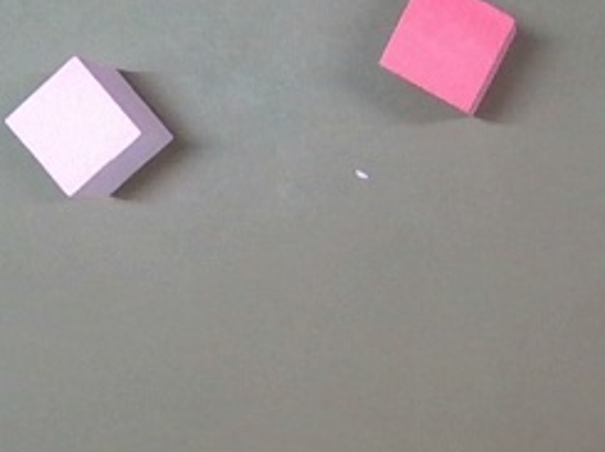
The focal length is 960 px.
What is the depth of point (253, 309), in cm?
65.0
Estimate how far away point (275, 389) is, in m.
0.659
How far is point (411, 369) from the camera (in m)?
0.651
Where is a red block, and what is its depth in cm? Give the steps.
Pixel: (448, 43)
Edges: (401, 18), (497, 69)
Span in the image = √((497 - 401)² + (69 - 18)²) = 109 px
Real span ≈ 6.3 cm
Depth = focal length × real span / span in the image = 960 × 6.3 / 109 = 55.5 cm
